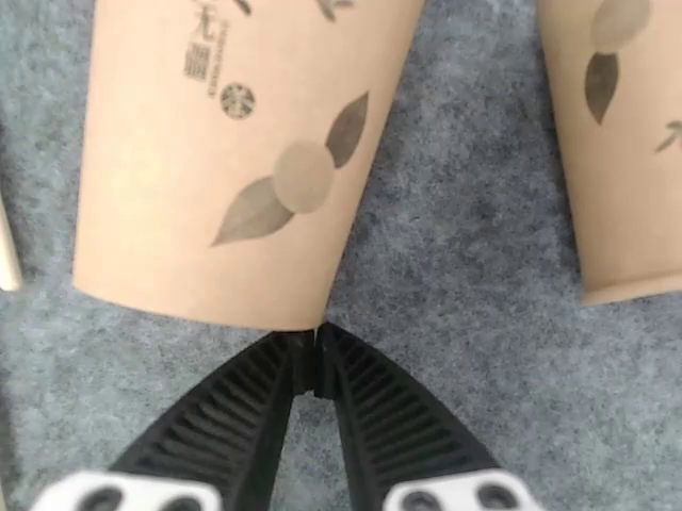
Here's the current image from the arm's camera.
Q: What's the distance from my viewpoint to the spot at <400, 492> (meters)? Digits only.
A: 0.071
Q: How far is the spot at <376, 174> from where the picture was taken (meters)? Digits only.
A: 0.142
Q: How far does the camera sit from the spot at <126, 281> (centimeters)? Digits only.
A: 9.1
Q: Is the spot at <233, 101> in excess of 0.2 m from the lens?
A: No.
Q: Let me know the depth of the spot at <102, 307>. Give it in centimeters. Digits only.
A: 13.5
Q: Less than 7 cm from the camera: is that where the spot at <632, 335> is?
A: No.
